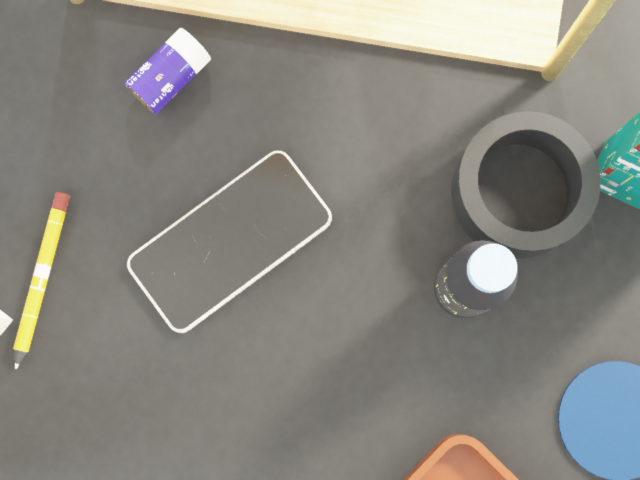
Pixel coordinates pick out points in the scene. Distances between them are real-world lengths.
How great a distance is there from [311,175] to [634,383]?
11.43 inches

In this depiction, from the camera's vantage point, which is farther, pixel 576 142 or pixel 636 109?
pixel 636 109

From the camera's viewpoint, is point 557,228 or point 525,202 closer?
point 557,228

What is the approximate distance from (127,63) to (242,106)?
9.7 centimetres

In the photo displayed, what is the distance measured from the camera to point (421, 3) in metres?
0.82

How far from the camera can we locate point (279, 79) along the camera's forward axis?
0.82 metres

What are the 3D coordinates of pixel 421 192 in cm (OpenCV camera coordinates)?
(7.9, -3.7, 81.0)

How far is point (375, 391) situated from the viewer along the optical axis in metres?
0.79

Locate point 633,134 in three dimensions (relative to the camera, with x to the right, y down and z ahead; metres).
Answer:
(0.213, -0.072, 0.711)

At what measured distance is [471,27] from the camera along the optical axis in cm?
81.6

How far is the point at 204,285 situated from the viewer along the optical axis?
79.2 centimetres

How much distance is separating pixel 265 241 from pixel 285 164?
62mm

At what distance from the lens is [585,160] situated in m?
0.77

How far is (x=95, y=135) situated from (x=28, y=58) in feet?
0.27

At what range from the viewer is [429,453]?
30.65 inches

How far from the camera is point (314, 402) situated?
788mm
